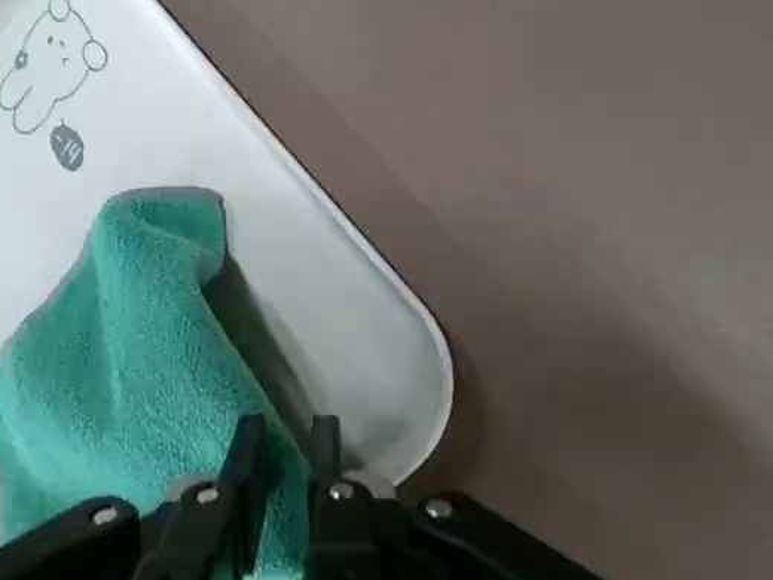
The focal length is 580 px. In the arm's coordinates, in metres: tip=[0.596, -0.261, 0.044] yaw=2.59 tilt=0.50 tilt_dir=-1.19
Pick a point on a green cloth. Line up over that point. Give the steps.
Green cloth: pixel (127, 371)
Going straight down, the gripper lands at: (344, 422)
Gap right in the picture ≈ -0.058 m
Gap up in the picture ≈ 0.018 m
Picture right, in the arm's axes = (cos(yaw), sin(yaw)) = (cos(2.59), sin(2.59)) = (-0.852, 0.524)
Picture up, in the arm's axes = (-sin(yaw), cos(yaw)) = (-0.524, -0.852)
Move = gap right * picture right + gap up * picture up = -0.058 * (-0.852, 0.524) + 0.018 * (-0.524, -0.852) = (0.040, -0.046) m
Goal = tip + move = (0.596, -0.261) + (0.040, -0.046) = (0.636, -0.307) m
Length of the move = sqrt(0.040^2 + (-0.046)^2) = 0.061 m
Lined up already (within 0.02 m)? 0.061 >= 0.02, so no
